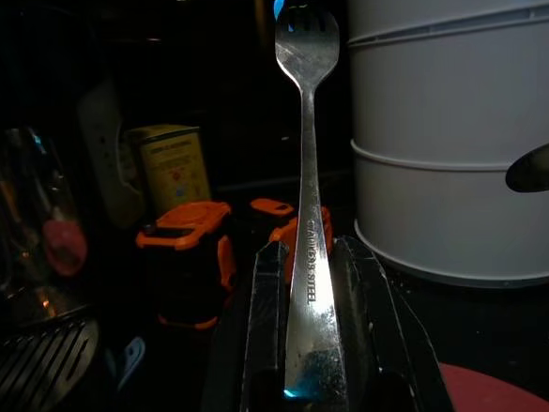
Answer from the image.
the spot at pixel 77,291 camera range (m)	0.29
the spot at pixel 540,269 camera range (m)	0.31
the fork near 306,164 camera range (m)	0.12
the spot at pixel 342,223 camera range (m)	0.46
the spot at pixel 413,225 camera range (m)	0.33
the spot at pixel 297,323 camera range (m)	0.08
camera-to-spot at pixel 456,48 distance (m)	0.27
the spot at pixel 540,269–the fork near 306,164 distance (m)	0.29
